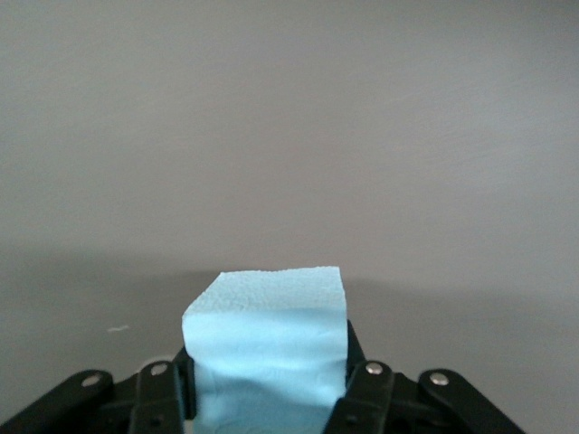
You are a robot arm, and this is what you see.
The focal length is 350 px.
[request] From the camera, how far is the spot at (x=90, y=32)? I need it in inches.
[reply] 8.8
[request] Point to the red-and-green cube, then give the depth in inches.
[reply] no red-and-green cube in view
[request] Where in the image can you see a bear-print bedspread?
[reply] not in the image
